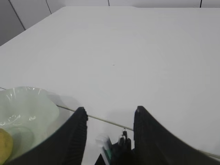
Q: Does the point at <43, 111> appear deeper in the image than the pear at <4, 144>?
A: Yes
Q: What depth does the camera see the point at <77, 13> at (m)? No need to be exact.
A: About 0.84 meters
Q: Of the point at <8, 136> and the point at <6, 40>, which lies nearer to the camera?
A: The point at <8, 136>
